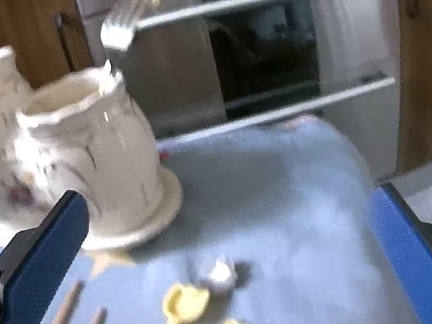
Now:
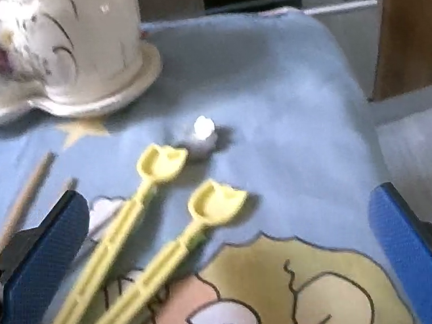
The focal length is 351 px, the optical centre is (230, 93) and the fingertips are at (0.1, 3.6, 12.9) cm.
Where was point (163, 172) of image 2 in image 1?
[187, 313]
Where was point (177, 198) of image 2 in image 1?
out of view
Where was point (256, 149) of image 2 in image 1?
[274, 285]
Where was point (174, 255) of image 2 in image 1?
out of view
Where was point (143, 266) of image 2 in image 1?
out of view
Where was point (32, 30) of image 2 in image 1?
[53, 176]
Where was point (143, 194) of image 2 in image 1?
out of view
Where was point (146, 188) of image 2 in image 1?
out of view
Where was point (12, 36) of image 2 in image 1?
[34, 177]
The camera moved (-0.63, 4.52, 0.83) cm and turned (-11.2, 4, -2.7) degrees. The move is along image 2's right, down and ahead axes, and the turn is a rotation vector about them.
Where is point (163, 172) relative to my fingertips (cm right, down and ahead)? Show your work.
In image 1: (187, 313)
Lens distortion: too large to triangulate
Estimated depth ≈ 17.8 cm
Right of the camera = (x - centre x) · depth / focal length = (163 - 230) · 17.8 / 351 = -3.4 cm
Down from the camera = (y - centre y) · depth / focal length = (172 - 93) · 17.8 / 351 = 4.0 cm
From the fingertips = (right, down, depth) - fingertips = (-3.4, 4.0, 17.8) - (0.1, 3.6, 12.9) = (-3.5, 0.4, 4.9) cm
Would the fingertips close on that exact spot? no
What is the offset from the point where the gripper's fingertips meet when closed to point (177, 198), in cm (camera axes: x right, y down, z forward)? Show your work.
In image 1: out of view, so can't triangulate
Estimated depth ≈ 17.2 cm
Right of the camera ≈ -2.7 cm
Down from the camera ≈ 5.3 cm
From the fingertips = (right, down, depth) - fingertips = (-2.7, 5.3, 17.2) - (0.1, 3.6, 12.9) = (-2.8, 1.7, 4.3) cm
Would the fingertips close on that exact spot? no
